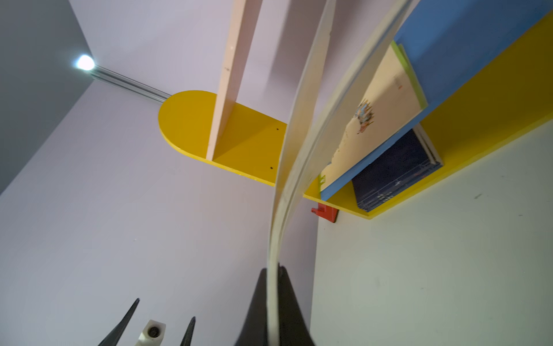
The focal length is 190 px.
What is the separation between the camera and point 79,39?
0.639m

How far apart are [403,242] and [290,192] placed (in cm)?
39.4

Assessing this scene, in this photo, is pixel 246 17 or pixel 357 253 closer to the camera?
pixel 246 17

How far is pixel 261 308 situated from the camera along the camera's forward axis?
0.224 ft

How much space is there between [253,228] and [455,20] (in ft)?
2.148

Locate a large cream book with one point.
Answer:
[299,150]

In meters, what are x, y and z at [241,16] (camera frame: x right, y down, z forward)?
(-0.033, -0.157, 0.212)

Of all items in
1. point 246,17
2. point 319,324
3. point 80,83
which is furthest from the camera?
point 80,83

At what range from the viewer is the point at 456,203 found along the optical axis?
30.5 cm

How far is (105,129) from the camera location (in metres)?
0.685

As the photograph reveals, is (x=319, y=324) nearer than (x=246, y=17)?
No

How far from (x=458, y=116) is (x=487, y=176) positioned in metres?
0.108

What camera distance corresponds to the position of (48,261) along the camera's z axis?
0.519m

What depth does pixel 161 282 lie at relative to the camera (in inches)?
22.36

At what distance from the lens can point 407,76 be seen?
28.5 cm

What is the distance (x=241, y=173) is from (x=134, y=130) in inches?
21.54

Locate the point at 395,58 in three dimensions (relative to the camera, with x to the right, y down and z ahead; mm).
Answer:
(200, -167, 311)

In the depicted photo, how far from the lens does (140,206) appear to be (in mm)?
627
